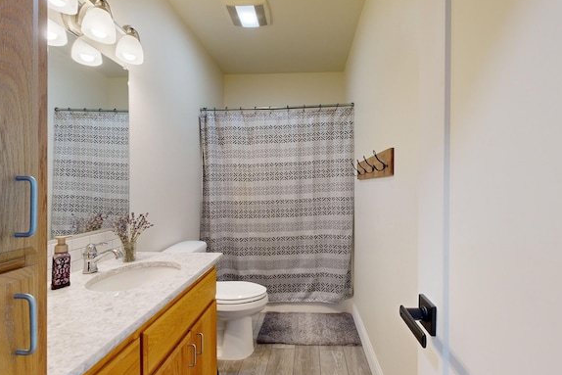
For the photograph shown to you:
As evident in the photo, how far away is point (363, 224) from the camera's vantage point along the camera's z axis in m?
2.17

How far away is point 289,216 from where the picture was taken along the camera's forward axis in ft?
8.75

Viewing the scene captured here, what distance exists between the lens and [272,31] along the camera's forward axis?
96.3 inches

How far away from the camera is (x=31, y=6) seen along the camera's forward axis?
0.48 m

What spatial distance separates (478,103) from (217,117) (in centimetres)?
247

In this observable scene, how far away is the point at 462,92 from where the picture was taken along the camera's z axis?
50 centimetres

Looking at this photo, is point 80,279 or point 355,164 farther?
point 355,164

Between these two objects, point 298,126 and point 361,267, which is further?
point 298,126

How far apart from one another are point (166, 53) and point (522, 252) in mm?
2273

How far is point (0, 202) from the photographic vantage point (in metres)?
0.45

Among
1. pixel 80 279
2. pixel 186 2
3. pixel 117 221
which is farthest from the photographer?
pixel 186 2

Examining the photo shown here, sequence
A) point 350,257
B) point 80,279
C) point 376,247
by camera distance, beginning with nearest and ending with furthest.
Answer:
1. point 80,279
2. point 376,247
3. point 350,257

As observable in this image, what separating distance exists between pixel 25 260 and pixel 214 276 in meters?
1.13

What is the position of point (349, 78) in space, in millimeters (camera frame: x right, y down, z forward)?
(708, -1123, 2845)

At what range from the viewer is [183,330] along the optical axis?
1166 mm

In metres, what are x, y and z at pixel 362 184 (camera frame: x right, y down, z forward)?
(0.66, -0.02, 2.21)

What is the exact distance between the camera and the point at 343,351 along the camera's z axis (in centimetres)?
207

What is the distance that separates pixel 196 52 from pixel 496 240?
8.97 ft

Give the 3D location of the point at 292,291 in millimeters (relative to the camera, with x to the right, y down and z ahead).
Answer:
(114, 1009, 2702)

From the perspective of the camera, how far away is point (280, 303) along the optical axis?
8.91 feet

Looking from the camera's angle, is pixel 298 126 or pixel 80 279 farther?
pixel 298 126

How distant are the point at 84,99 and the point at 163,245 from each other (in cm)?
101

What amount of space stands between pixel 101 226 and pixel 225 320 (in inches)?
42.8
